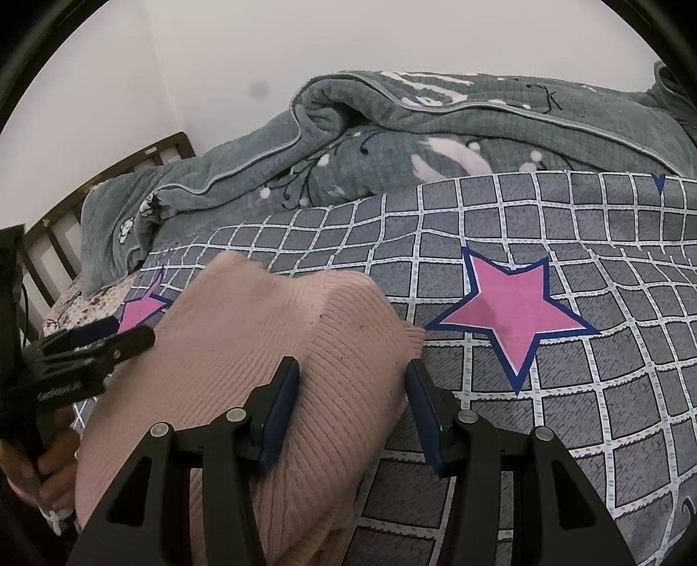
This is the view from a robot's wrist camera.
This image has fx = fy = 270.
- Locate the folded pink ribbed knit garment and estimate the distance from the camera (cm).
- (270,348), 13.2 centimeters
